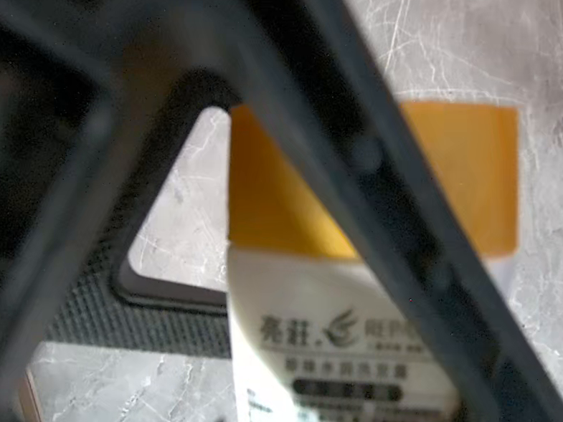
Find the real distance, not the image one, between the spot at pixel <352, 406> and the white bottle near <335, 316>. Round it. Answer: ~1 centimeter
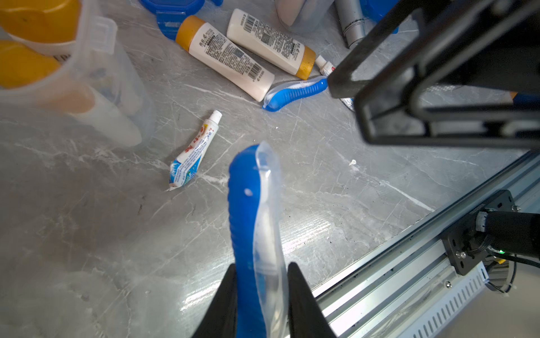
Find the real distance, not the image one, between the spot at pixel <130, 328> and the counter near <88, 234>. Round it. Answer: ~10 centimeters
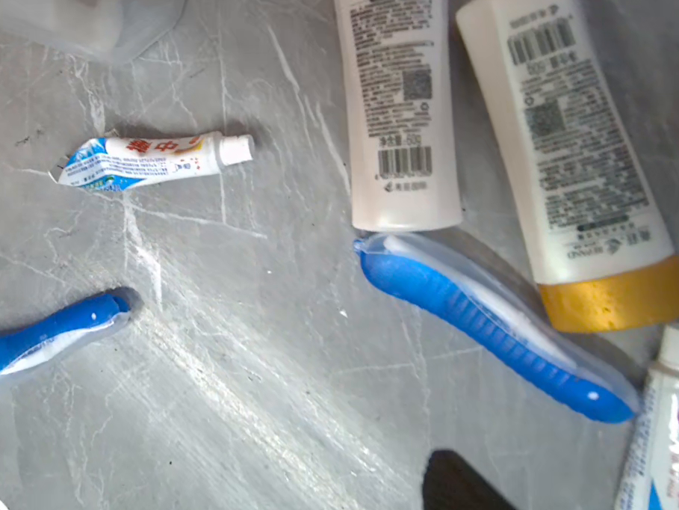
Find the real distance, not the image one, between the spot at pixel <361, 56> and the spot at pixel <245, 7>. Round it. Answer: ~6 centimeters
